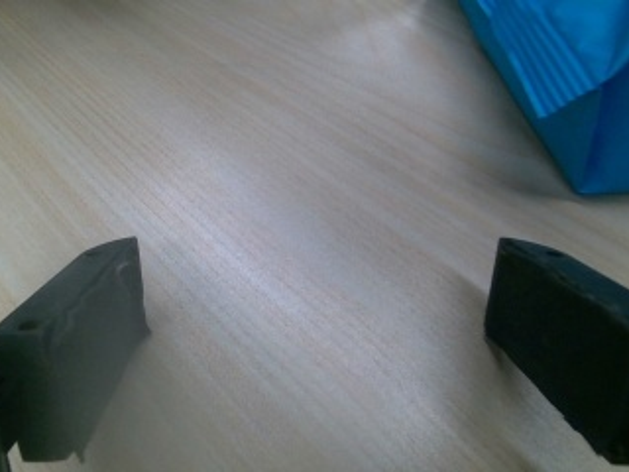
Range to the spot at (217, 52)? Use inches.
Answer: 5.8 inches.
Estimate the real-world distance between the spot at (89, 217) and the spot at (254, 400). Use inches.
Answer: 2.6 inches.
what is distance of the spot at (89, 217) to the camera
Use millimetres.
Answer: 112 millimetres.
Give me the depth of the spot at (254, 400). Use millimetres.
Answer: 93 millimetres.
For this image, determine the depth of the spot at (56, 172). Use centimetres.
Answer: 11.9 centimetres.
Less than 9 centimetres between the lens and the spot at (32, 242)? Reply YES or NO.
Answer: NO.
